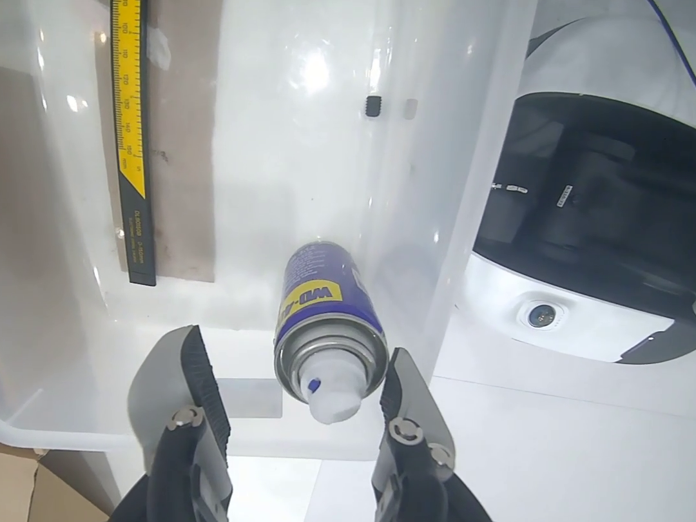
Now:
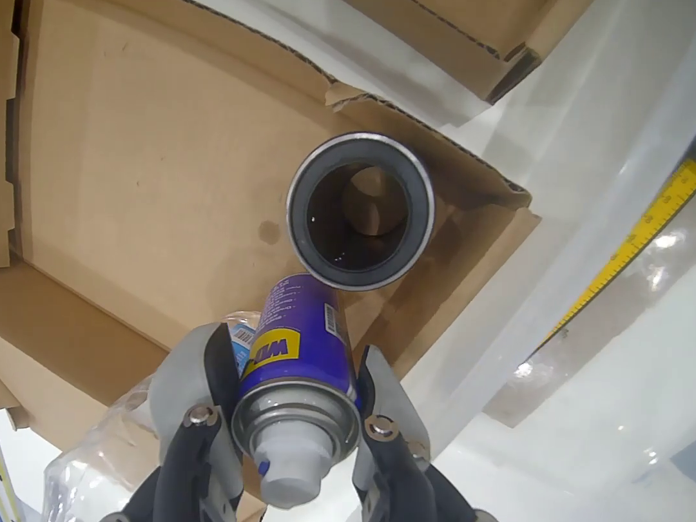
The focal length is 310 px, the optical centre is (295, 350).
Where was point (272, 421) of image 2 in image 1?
moved
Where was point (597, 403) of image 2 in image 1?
[264, 216]
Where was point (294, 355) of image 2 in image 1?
moved
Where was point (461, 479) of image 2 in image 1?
[234, 359]
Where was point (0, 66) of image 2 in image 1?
out of view
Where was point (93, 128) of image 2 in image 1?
out of view
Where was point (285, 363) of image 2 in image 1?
moved
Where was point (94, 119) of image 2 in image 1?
out of view
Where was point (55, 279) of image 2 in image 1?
out of view
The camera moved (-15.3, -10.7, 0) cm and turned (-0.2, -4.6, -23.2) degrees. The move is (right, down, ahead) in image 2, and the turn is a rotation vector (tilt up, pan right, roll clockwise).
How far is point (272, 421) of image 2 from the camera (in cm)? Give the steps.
Same point in image 1: it moved, so can't triangulate
Depth: about 9.9 cm
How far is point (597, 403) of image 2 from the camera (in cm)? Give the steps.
Same point in image 1: (264, 216)
Lens distortion: too large to triangulate
Depth: about 17.4 cm
